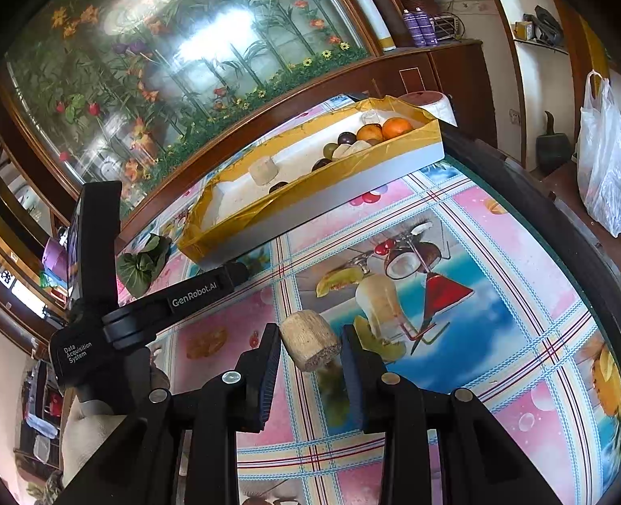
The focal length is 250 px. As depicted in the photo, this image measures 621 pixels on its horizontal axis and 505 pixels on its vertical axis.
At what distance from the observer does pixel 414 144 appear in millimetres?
194

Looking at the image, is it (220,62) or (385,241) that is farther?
(220,62)

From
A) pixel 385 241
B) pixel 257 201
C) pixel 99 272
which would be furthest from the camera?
pixel 257 201

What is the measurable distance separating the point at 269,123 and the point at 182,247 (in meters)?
1.014

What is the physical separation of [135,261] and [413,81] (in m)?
1.320

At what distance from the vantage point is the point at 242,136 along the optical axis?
105.7 cm

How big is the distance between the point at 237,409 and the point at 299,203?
18.2 centimetres

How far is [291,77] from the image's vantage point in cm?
98.6

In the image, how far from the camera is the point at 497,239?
13.4cm

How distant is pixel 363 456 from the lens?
0.094m

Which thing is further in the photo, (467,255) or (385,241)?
(385,241)

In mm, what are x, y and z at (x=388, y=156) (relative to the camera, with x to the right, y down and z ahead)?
(69, -85, 199)

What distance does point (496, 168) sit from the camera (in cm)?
16.1

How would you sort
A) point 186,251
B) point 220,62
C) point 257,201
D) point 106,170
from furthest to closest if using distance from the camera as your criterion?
point 106,170
point 220,62
point 186,251
point 257,201

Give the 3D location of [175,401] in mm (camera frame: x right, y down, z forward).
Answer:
(-46, 50, 64)

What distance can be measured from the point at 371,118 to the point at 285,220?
207mm

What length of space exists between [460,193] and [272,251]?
180 millimetres

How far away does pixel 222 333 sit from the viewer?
7.78 inches

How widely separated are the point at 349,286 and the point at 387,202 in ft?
0.286

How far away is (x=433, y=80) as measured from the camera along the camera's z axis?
34.44 inches

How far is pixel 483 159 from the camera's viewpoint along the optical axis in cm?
17.3

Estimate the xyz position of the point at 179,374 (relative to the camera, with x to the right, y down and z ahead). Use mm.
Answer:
(-125, 115, 190)
